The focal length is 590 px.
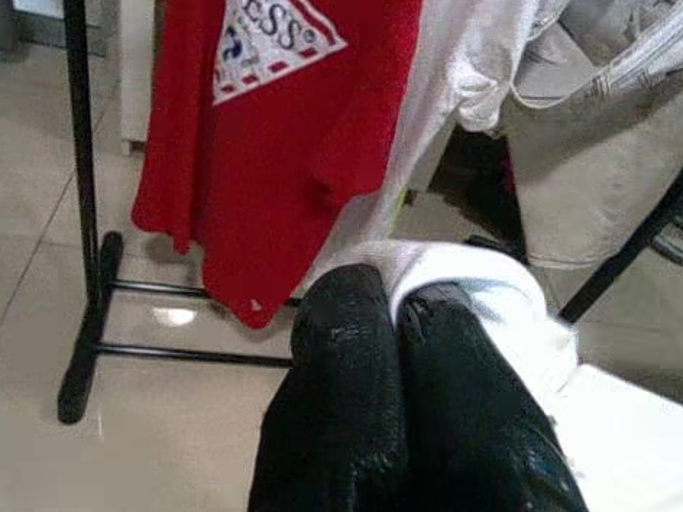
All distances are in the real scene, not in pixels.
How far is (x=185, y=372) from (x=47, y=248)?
1.202 ft

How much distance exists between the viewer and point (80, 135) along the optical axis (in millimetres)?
714

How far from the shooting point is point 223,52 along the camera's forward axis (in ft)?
2.203

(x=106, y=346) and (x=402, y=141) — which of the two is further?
(x=106, y=346)

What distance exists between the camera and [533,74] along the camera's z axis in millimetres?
725

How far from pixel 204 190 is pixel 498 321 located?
75.8 centimetres

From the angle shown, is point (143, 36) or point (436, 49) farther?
point (143, 36)

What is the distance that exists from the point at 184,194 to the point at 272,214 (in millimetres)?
158

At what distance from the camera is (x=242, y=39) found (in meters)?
0.649

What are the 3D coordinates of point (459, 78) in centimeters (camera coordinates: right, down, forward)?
(11.9, -17.9, 59.3)

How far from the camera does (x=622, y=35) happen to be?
70.5cm

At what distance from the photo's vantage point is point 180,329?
39.42 inches

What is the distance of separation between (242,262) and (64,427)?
346 millimetres

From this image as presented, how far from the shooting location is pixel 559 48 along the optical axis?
2.462 ft

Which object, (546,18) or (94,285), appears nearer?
(546,18)

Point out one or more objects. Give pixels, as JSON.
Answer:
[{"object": "white cloth", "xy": [481, 288]}]

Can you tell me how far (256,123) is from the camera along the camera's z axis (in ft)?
2.252

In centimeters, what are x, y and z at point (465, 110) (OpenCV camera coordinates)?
(12.8, -15.0, 60.9)
